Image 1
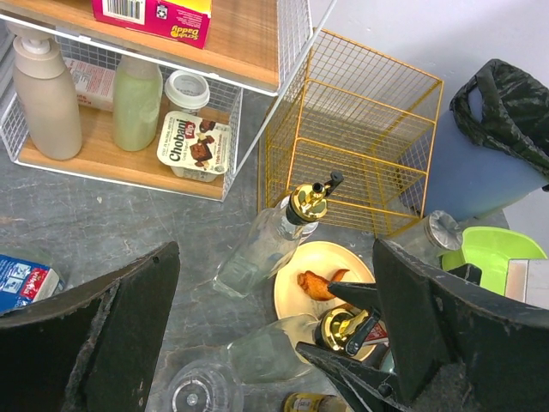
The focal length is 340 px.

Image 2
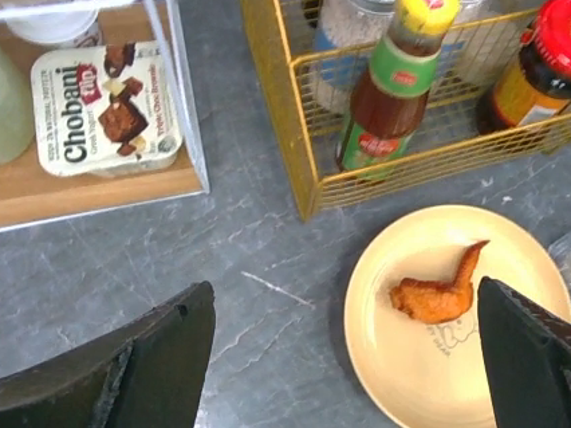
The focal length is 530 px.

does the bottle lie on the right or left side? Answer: right
